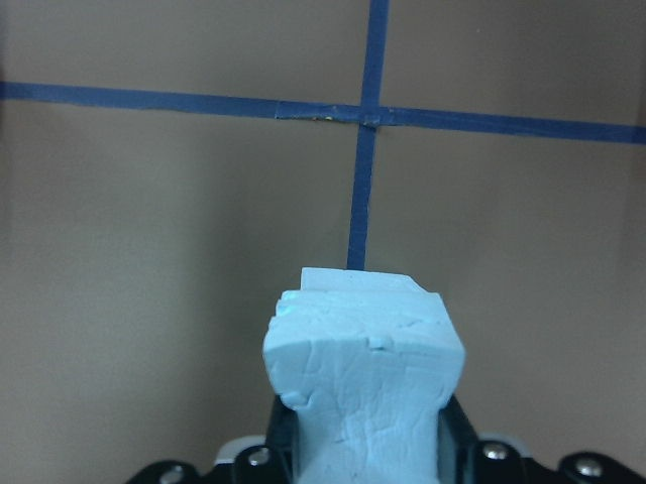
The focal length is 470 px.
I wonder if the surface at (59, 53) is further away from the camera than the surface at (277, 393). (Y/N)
Y
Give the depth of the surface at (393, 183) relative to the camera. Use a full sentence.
The surface at (393, 183) is at a depth of 26.0 cm.
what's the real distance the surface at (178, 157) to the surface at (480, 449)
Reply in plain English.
Straight-line distance, the surface at (178, 157) to the surface at (480, 449): 20.9 cm.
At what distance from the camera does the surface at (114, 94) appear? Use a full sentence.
The camera sees the surface at (114, 94) at a depth of 24.8 cm.
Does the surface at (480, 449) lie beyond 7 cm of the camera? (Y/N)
Y
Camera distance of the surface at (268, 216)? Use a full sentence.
The surface at (268, 216) sits 26.0 cm from the camera.
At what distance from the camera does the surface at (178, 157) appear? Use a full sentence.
The z-distance from the camera to the surface at (178, 157) is 25.4 cm.
